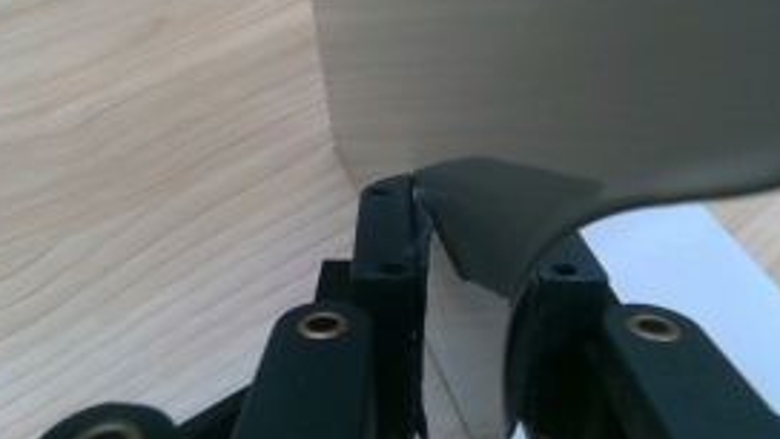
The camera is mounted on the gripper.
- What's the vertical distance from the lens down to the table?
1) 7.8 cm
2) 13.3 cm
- 2
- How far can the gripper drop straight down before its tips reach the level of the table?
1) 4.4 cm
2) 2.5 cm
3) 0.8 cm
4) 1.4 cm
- 1
